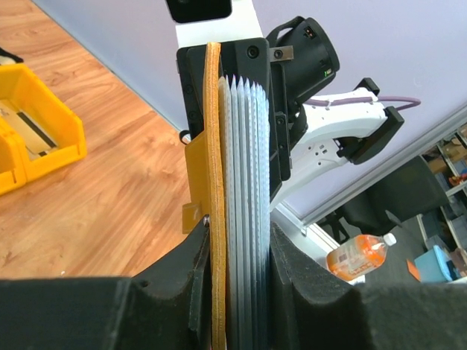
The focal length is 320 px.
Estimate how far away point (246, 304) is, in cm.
9.4
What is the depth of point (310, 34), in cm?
27.5
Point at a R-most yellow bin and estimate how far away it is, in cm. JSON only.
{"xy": [9, 83], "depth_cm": 54.1}
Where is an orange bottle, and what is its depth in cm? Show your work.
Location: (357, 257)
Edge pixels: (354, 237), (370, 270)
Size in the image = √((370 - 354)² + (270 - 237)²) = 37 px
True size ≈ 10.2 cm
Depth = focal length · true size / size in the image = 320 · 10.2 / 37 = 88.2 cm
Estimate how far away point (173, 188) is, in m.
0.723
